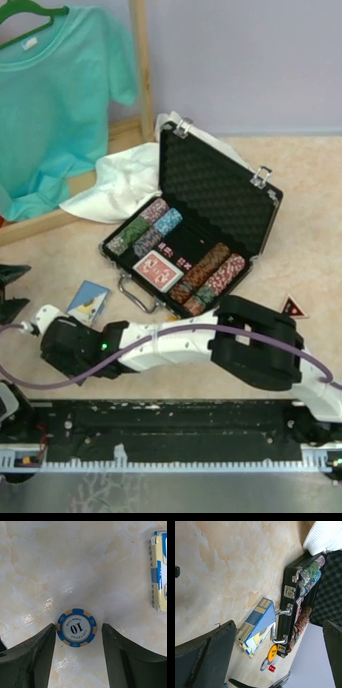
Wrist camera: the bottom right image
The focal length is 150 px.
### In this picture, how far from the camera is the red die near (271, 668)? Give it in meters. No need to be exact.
0.48 m

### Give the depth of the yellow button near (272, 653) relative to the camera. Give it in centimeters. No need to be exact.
43 cm

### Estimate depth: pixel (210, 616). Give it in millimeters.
183 mm

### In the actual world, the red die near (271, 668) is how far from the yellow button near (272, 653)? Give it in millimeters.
81 mm

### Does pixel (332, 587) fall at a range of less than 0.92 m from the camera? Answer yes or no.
yes

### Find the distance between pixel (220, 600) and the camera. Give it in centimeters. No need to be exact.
19 cm

